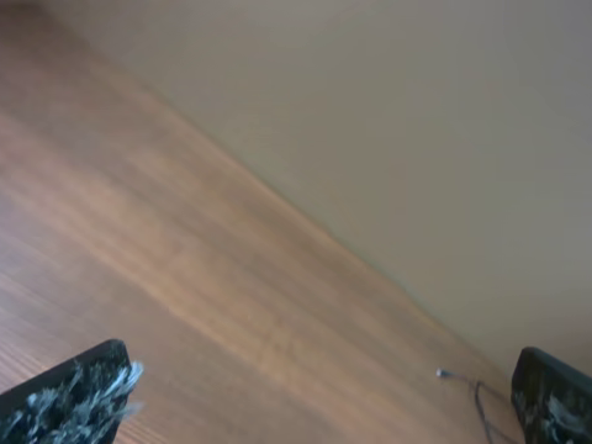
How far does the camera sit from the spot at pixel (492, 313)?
approximately 830 millimetres

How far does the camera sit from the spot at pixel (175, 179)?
approximately 638 millimetres

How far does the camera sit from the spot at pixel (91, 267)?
approximately 450 millimetres

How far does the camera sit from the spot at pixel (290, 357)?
approximately 533 millimetres

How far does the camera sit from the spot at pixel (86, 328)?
approximately 401 millimetres

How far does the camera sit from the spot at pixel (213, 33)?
approximately 696 millimetres

